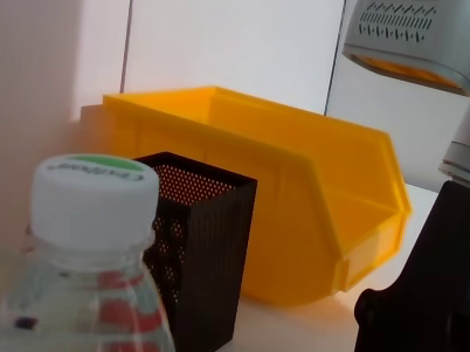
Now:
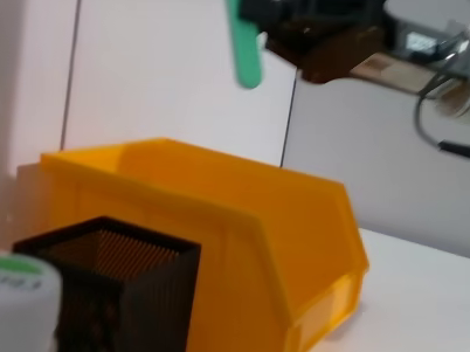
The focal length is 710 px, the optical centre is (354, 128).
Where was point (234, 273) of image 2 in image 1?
[286, 209]
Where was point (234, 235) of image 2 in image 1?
[286, 174]
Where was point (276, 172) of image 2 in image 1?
[322, 120]
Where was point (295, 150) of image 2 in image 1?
[338, 104]
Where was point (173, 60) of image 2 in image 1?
[226, 10]
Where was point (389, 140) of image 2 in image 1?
[432, 97]
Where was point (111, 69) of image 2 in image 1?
[169, 17]
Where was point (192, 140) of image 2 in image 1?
[242, 90]
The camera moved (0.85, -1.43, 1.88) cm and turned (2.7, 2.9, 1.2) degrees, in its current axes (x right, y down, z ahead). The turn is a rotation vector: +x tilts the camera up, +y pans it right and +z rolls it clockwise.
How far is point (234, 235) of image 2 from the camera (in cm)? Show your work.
Match in image 1: (286, 174)
Lens distortion: small
With the camera's turn undone = (286, 174) rotated by (-2.7, -2.9, -1.2) degrees = (250, 210)
Disparity in y = 210 - 235 = -25 px
Pixels from centre = 210 - 128 = 82 px
Depth = (focal length · move down - pixels from centre · move ahead) / disparity = (710 · (-1.43) - 82 · 1.88) / (-25) = (-1015.3 - 154.16) / (-25) = -1169.46 / (-25) = 46.8 cm
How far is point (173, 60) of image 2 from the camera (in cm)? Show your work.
Match in image 1: (226, 10)
Lens distortion: small
With the camera's turn undone = (226, 10) rotated by (-2.7, -2.9, -1.2) degrees = (187, 46)
Disparity in x = 187 - 173 = 14 px
Pixels from centre = 187 - 354 = -167 px
Depth = (focal length · move right - pixels from centre · move ahead) / disparity = (710 · 0.85 - (-167) · 1.88) / 14 = (603.5 - (-313.96)) / 14 = 917.46 / 14 = 65.5 cm
